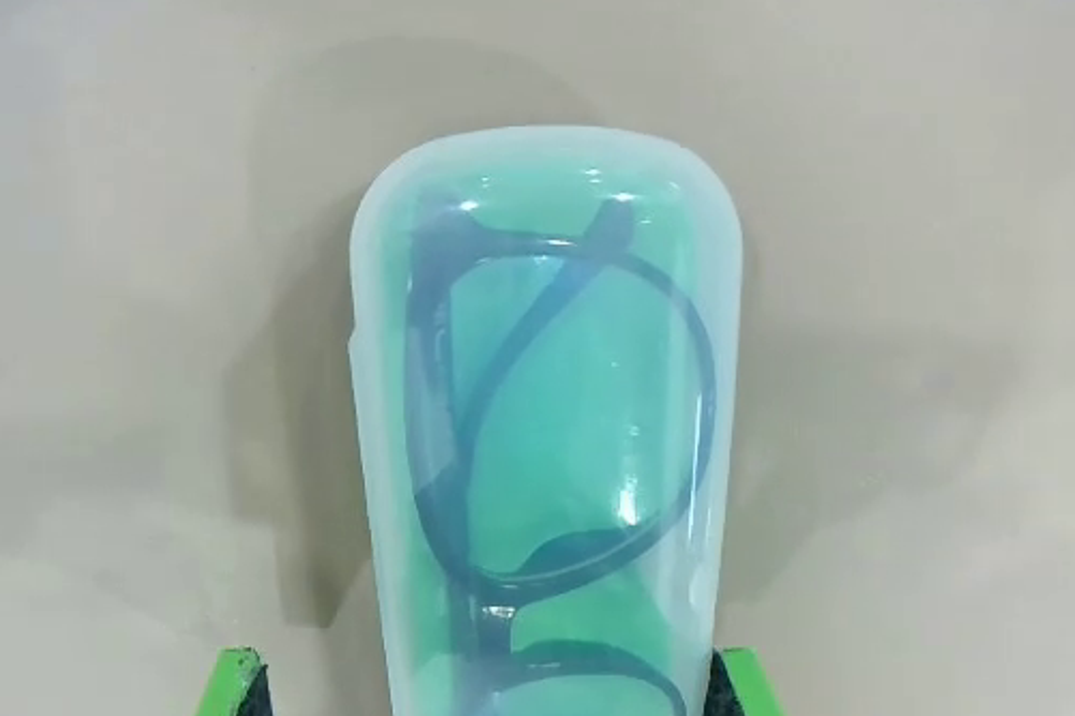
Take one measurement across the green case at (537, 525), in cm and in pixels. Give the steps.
True size: about 5.8 cm
Edge pixels: (370, 525), (724, 525)
Size in the image = 724 - 370 = 354 px
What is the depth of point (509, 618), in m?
0.120
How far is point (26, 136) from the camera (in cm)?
11.4
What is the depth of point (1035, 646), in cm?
19.0
